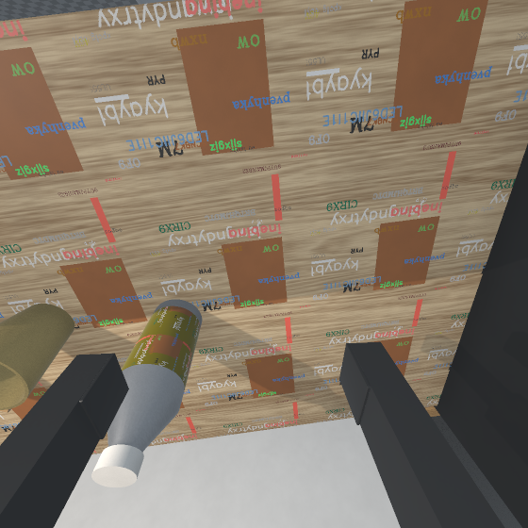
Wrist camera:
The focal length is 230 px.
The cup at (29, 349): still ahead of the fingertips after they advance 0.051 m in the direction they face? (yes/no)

yes

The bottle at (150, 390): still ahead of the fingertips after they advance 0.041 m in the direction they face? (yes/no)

yes

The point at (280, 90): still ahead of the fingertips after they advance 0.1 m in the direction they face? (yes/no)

yes

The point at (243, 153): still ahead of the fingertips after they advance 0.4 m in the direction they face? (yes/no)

no

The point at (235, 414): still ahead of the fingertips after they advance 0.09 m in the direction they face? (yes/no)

yes

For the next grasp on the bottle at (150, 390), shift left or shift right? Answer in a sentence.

Compared with the jaws, the bottle at (150, 390) is off to the left.

